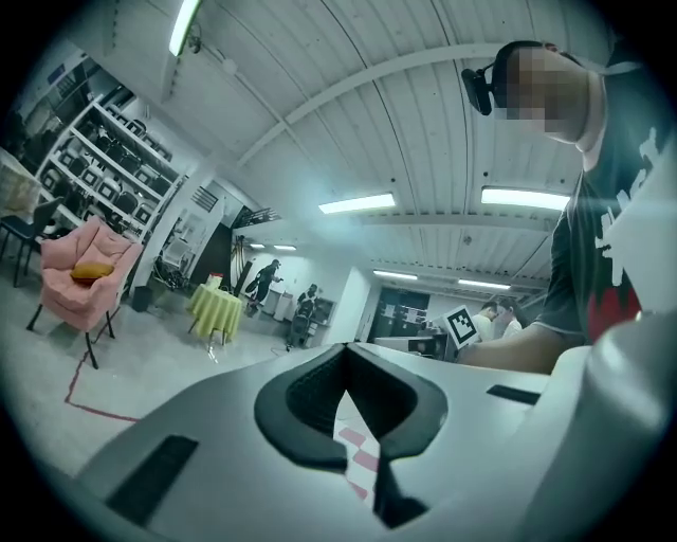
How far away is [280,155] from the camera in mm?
2073

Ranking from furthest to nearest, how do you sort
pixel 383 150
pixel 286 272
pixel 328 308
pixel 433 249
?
pixel 286 272
pixel 328 308
pixel 433 249
pixel 383 150

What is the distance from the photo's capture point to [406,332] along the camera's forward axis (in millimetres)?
4932

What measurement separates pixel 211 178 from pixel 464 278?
10.733 m

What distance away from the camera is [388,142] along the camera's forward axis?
1.474 m

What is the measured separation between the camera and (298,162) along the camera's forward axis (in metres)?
2.142

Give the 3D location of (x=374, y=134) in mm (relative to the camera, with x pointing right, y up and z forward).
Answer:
(375, 1492, 1441)

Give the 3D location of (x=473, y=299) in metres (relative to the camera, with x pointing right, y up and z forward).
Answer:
(4.137, -0.922, 4.128)

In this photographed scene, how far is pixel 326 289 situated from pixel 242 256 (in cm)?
369.8

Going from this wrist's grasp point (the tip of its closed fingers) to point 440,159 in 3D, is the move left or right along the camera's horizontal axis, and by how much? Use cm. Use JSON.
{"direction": "right", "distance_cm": 110.8}

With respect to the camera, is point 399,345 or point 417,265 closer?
point 399,345

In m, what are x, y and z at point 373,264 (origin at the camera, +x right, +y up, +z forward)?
(0.995, 0.168, 4.772)

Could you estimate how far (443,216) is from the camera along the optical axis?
212.7 cm

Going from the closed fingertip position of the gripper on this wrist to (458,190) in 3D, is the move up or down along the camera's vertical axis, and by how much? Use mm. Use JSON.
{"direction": "up", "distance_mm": 1079}

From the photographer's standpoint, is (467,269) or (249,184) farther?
(467,269)

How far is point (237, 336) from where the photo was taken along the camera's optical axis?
247.8cm

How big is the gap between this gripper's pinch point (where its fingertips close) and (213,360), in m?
2.170

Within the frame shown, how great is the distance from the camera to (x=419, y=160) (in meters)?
1.540

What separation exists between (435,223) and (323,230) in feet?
7.671

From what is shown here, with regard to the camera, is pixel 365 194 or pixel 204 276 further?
pixel 204 276

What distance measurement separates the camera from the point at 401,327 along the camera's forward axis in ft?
16.618

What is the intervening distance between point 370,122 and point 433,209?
150.6 cm

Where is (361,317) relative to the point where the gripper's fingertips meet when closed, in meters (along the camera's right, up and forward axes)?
(0.651, -1.498, 4.964)

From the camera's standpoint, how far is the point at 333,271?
4370mm

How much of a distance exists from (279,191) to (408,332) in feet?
17.970

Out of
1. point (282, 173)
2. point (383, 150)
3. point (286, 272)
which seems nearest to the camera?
point (383, 150)

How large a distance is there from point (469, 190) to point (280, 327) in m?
4.693
